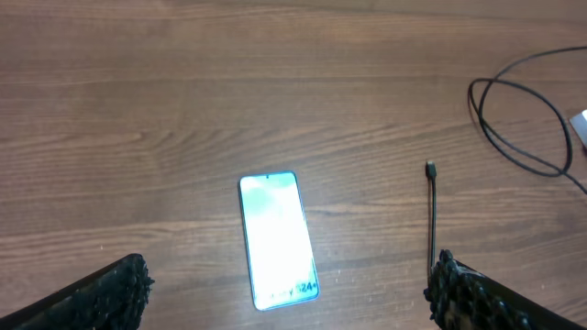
<question>Estimate the phone's real width, not how big it looks in the image. (in centimeters)</question>
<answer>To fit around the phone, the fingers should spread 7.5 centimetres.</answer>
<question>Give the true size of the phone along its longest axis. (in centimeters)</question>
<answer>Along its longest axis, the phone measures 15.7 centimetres.</answer>
<question>Estimate depth: the phone. (in centimeters)</question>
<answer>By my estimate, the phone is 34.7 centimetres from the camera.</answer>
